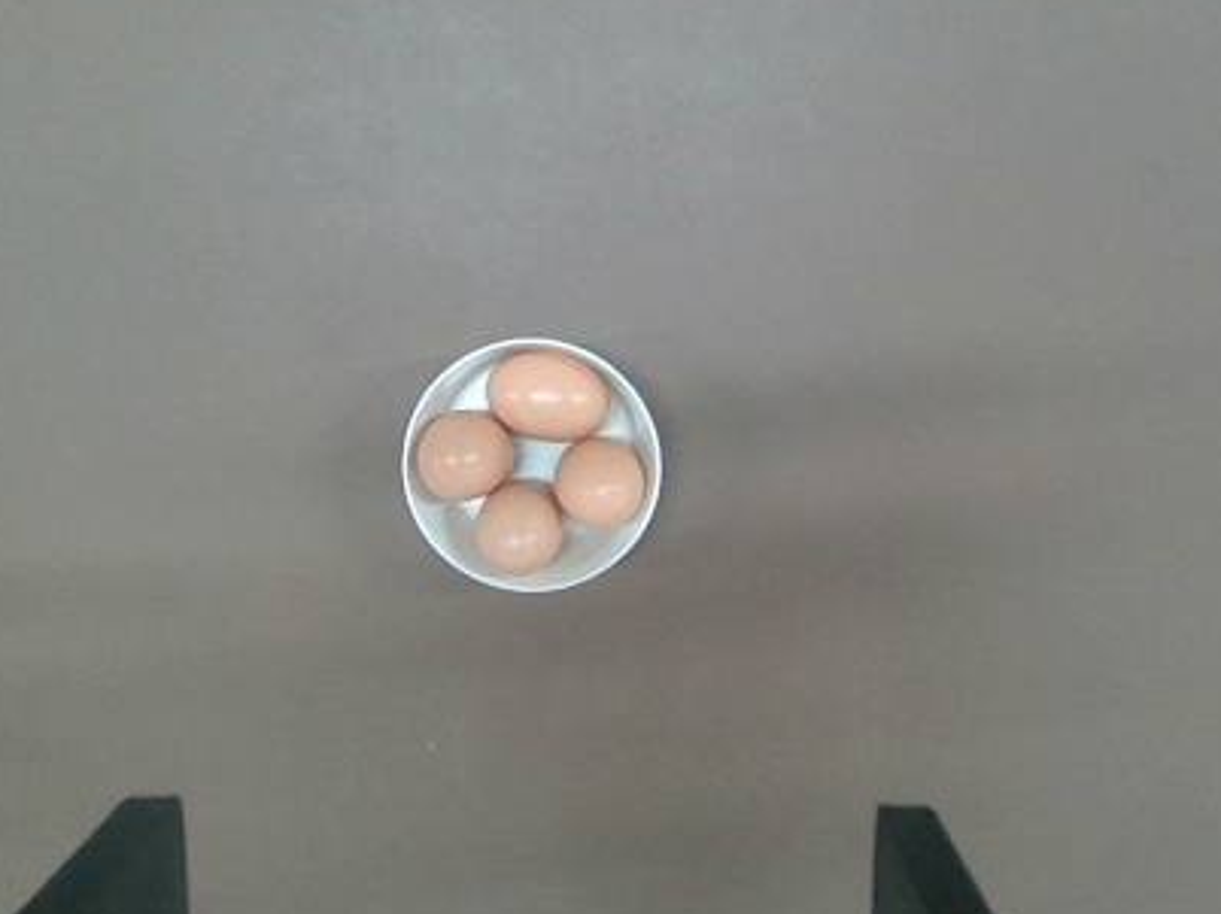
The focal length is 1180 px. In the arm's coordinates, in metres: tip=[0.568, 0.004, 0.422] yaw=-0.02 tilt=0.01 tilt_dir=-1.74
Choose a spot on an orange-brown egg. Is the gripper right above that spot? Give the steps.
Orange-brown egg: pixel (545, 396)
Spot straight below the gripper: (587, 427)
Offset right in the picture ~ -0.019 m
Offset up in the picture ~ 0.016 m
Picture right, in the arm's axes = (cos(yaw), sin(yaw)) = (cos(-0.02), sin(-0.02)) = (1.000, -0.020)
Picture up, in the arm's axes = (-sin(yaw), cos(yaw)) = (0.020, 1.000)
Move = offset right * picture right + offset up * picture up = -0.019 * (1.000, -0.020) + 0.016 * (0.020, 1.000) = (-0.019, 0.016) m
Target = tip + move = (0.568, 0.004) + (-0.019, 0.016) = (0.549, 0.020) m
Distance to move = sqrt((-0.019)**2 + 0.016**2) = 0.025 m
Lined up (within 0.02 m)? 0.025 >= 0.02, so no
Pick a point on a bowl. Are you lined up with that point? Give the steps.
Bowl: pixel (587, 551)
Spot straight below the gripper: (587, 427)
Offset right in the picture ~ -0.001 m
Offset up in the picture ~ -0.060 m
Picture right, in the arm's axes = (cos(yaw), sin(yaw)) = (cos(-0.02), sin(-0.02)) = (1.000, -0.020)
Picture up, in the arm's axes = (-sin(yaw), cos(yaw)) = (0.020, 1.000)
Move = offset right * picture right + offset up * picture up = -0.001 * (1.000, -0.020) + (-0.060) * (0.020, 1.000) = (-0.002, -0.060) m
Target = tip + move = (0.568, 0.004) + (-0.002, -0.060) = (0.566, -0.056) m
Distance to move = sqrt((-0.002)**2 + (-0.060)**2) = 0.060 m
Lined up (within 0.02 m)? 0.060 >= 0.02, so no
